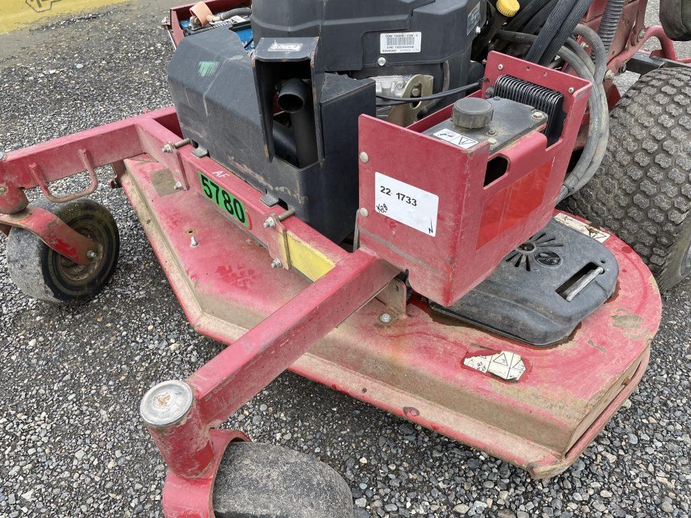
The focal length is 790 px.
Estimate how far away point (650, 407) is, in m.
1.84
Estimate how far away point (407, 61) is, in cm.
168.3
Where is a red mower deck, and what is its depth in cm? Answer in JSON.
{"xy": [412, 338], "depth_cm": 164.5}
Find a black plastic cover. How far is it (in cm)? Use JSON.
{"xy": [242, 129], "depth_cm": 166.9}
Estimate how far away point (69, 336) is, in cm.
210.1
